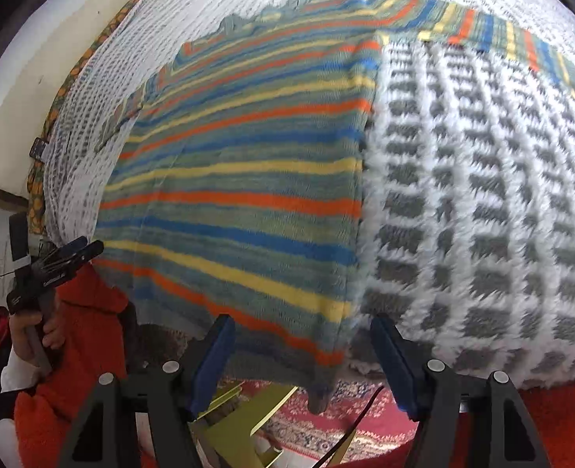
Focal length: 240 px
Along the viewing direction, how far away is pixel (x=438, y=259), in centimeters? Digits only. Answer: 10.8
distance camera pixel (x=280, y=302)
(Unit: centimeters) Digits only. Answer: 13.5
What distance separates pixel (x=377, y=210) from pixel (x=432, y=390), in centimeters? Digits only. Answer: 9.9
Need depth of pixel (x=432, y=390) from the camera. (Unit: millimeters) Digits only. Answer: 55
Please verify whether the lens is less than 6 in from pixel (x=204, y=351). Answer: Yes
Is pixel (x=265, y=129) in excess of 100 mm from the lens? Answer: Yes
